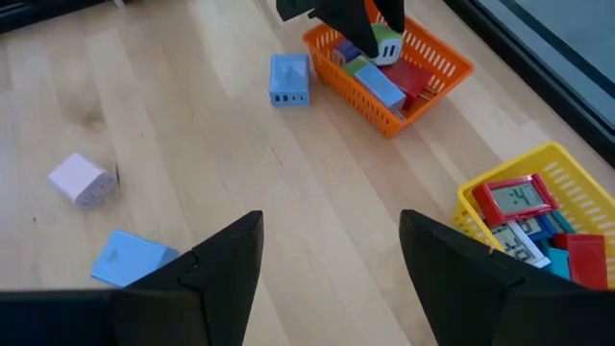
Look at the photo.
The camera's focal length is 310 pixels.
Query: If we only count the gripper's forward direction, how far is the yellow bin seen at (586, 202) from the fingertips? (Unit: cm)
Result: approximately 15.3 centimeters
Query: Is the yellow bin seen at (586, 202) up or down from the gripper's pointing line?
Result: down
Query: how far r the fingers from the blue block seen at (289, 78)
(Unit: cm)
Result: approximately 27.7 centimeters
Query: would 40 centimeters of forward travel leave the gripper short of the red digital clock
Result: no
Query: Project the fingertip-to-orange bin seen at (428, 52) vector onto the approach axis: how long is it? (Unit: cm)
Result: approximately 28.0 centimeters
